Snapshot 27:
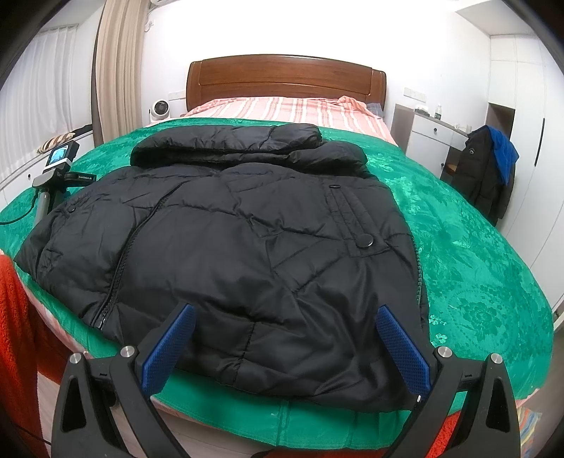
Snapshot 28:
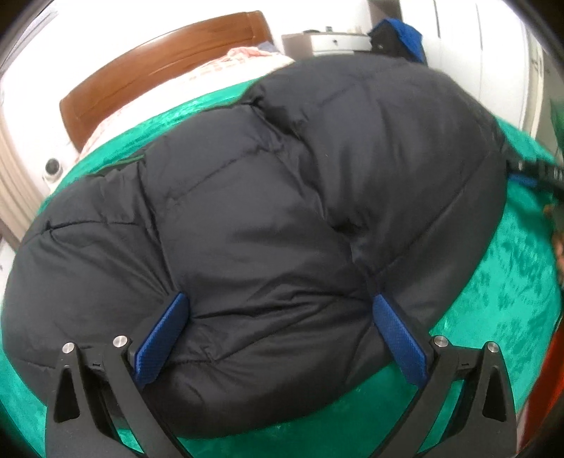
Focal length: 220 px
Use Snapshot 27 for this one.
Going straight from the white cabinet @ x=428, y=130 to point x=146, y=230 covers 2.104 m.
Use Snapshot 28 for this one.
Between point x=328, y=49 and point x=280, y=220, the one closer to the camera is point x=280, y=220.
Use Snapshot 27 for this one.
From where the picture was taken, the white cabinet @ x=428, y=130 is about 1.421 m away.
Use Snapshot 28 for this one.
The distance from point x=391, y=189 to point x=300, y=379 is 0.114 m.
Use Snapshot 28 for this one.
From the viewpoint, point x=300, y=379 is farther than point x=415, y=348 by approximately 0.023 m.
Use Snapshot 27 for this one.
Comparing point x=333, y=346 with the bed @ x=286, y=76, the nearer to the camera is point x=333, y=346.
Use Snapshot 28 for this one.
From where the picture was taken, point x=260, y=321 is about 0.098 m away.
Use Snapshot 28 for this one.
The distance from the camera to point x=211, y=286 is 0.107 m.
